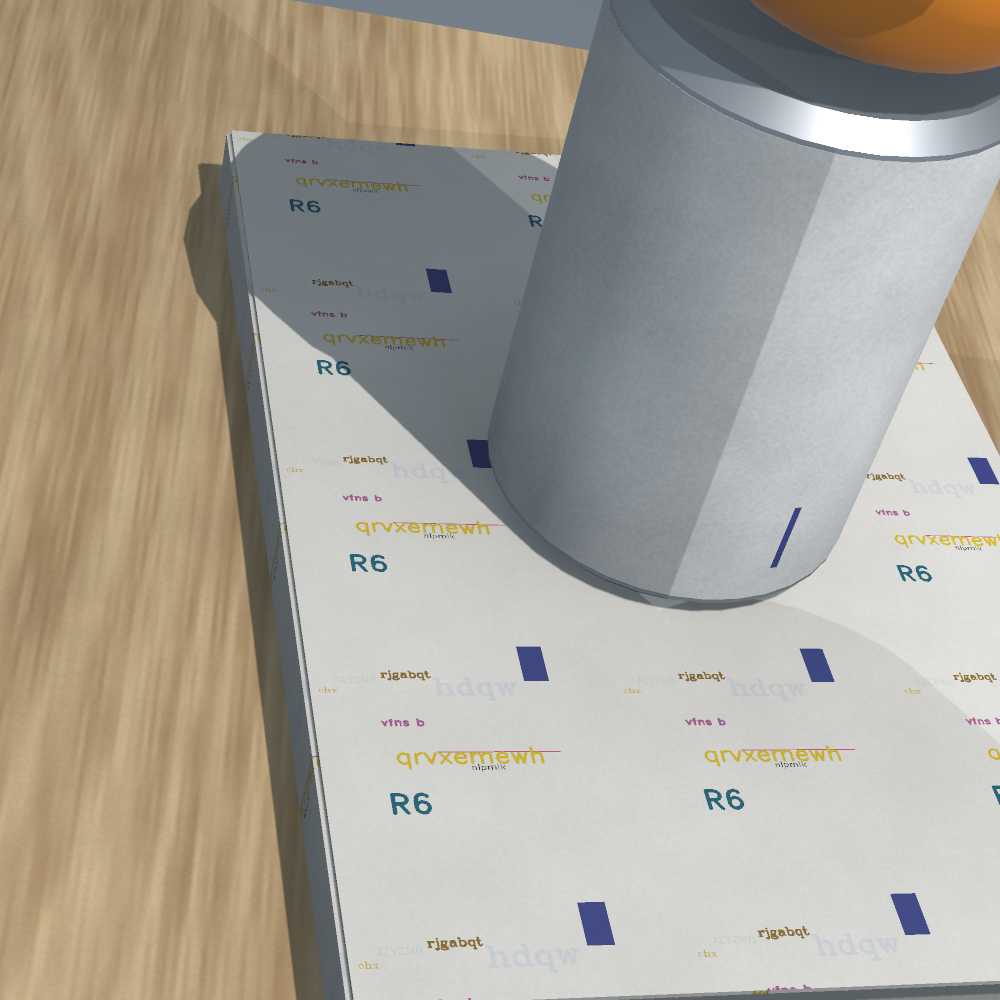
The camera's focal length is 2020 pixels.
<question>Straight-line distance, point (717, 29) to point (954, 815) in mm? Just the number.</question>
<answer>145</answer>
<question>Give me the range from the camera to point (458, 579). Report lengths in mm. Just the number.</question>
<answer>379</answer>
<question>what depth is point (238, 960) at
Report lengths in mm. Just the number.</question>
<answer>328</answer>
